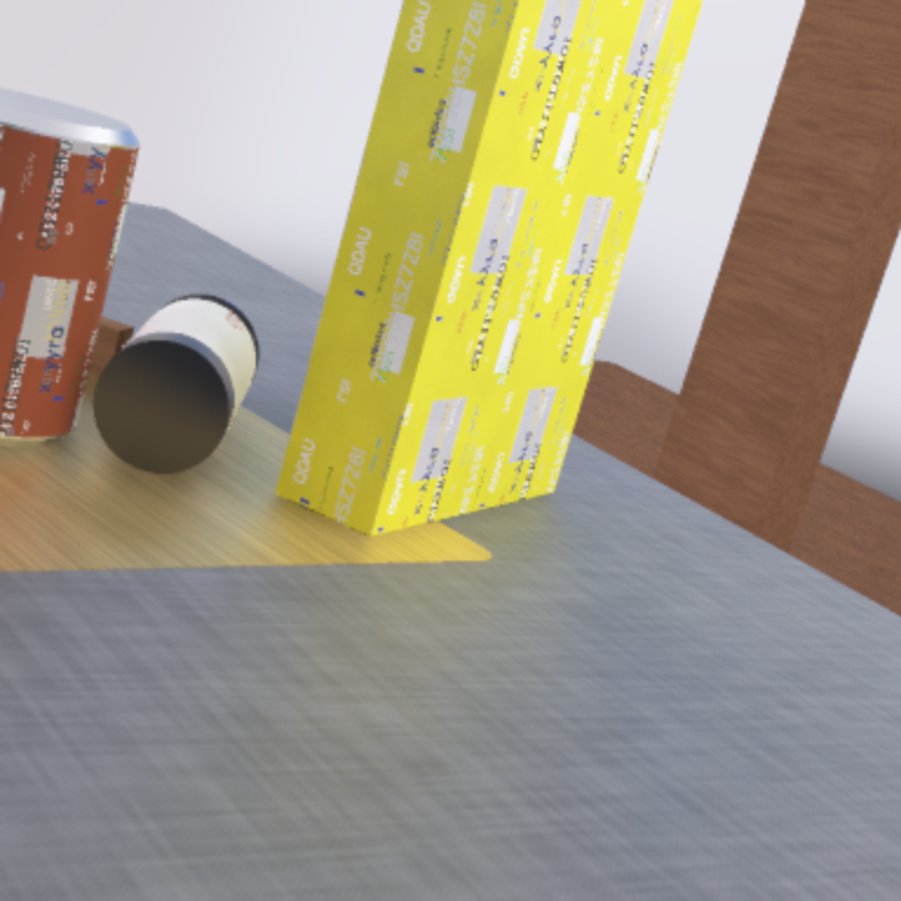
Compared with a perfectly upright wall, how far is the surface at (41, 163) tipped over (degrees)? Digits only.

0

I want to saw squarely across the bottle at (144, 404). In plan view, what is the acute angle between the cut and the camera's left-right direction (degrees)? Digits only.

4

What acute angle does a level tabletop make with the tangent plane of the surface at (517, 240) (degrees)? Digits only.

90

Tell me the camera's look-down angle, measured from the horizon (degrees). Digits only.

13

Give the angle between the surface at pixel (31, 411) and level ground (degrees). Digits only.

90

